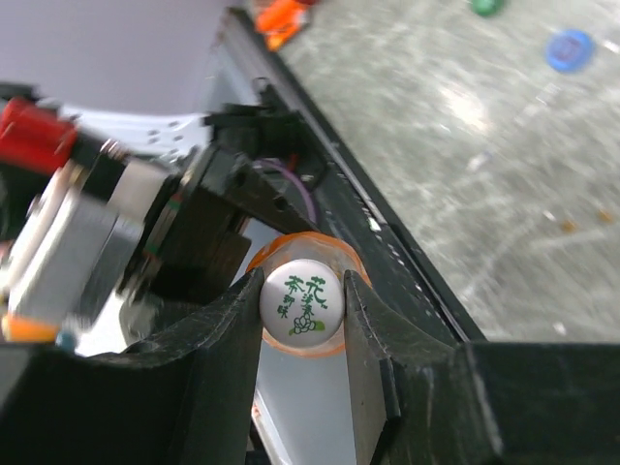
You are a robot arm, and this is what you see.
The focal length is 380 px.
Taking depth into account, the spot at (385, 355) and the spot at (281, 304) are 7 cm apart.
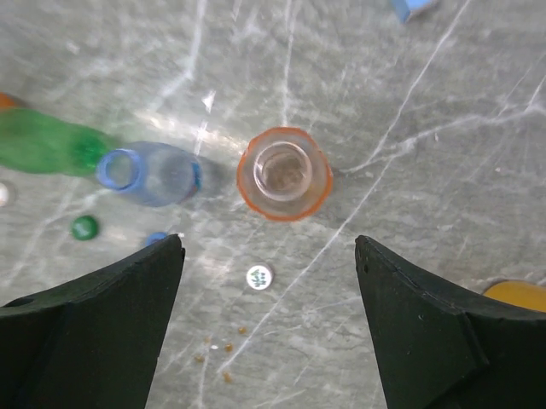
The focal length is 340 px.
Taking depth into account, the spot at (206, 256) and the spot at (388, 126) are 26 cm apart.
